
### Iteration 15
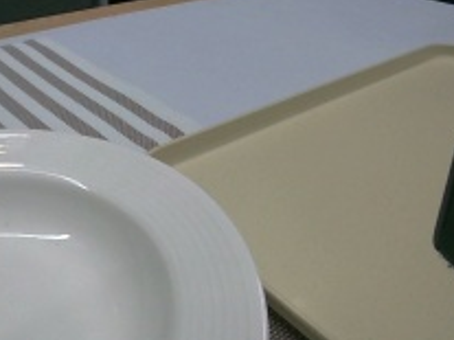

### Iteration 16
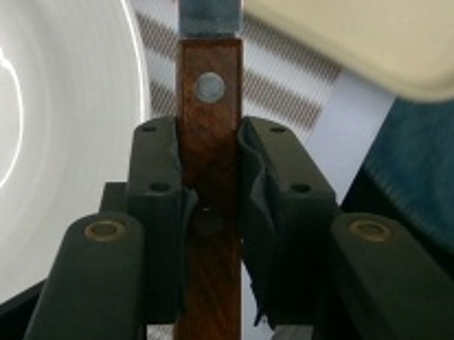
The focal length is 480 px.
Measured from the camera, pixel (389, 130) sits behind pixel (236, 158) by 20.2 cm.
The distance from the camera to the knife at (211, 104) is 9.9 cm.
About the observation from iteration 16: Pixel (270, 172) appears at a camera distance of 8.9 cm.
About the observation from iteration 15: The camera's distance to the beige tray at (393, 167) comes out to 31.0 cm.
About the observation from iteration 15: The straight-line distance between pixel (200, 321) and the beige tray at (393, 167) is 19.5 cm.
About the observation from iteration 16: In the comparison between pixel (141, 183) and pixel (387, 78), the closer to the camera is pixel (141, 183).
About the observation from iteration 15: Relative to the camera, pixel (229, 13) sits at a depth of 57.0 cm.
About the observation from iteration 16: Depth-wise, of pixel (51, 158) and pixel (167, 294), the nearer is pixel (167, 294).
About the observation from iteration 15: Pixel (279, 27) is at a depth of 54.3 cm.
